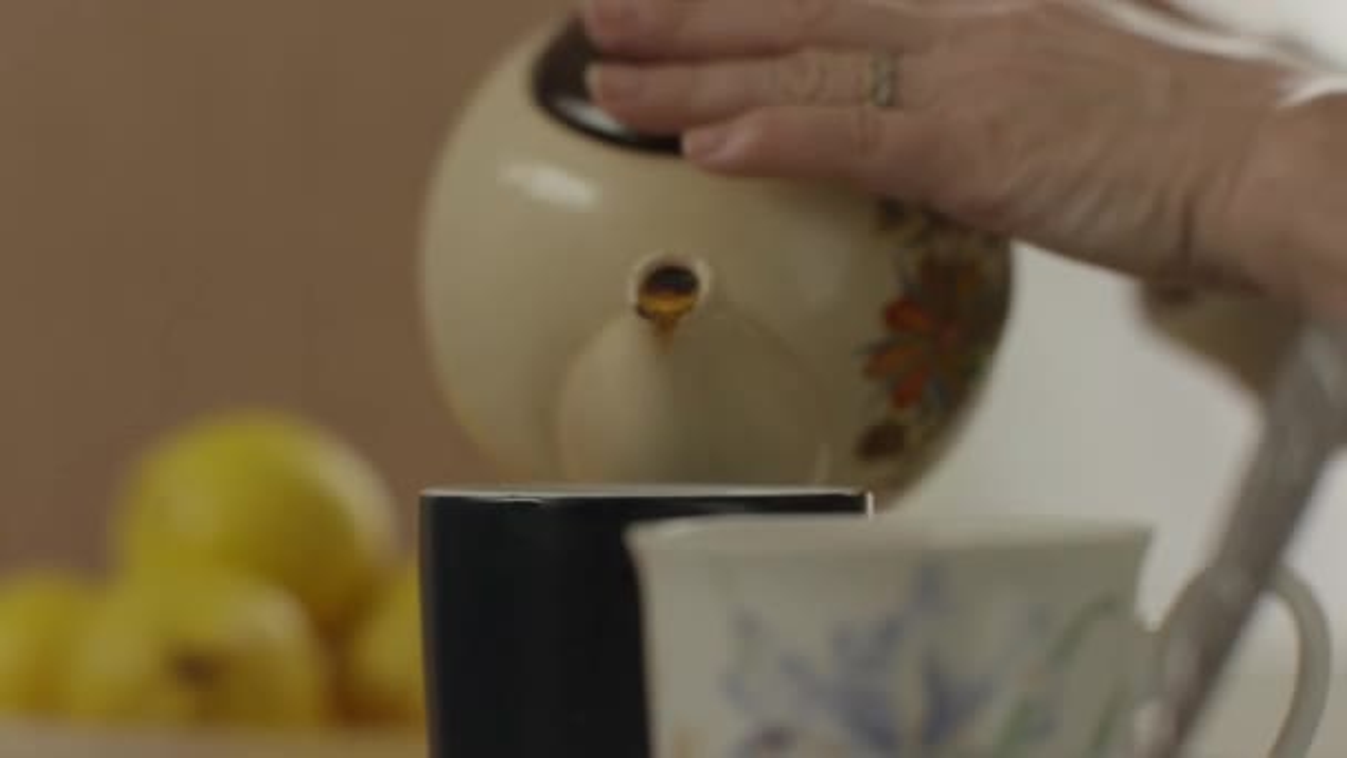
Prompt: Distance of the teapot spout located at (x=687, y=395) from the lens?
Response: 78.4 cm from the camera.

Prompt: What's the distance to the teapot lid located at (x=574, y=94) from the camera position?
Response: Close to 83.0 cm.

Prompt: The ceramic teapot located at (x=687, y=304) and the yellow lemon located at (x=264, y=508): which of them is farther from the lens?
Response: The yellow lemon.

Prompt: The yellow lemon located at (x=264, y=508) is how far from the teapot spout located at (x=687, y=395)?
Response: approx 38.0 cm

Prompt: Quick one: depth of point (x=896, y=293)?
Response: It's roughly 82.5 cm from the lens.

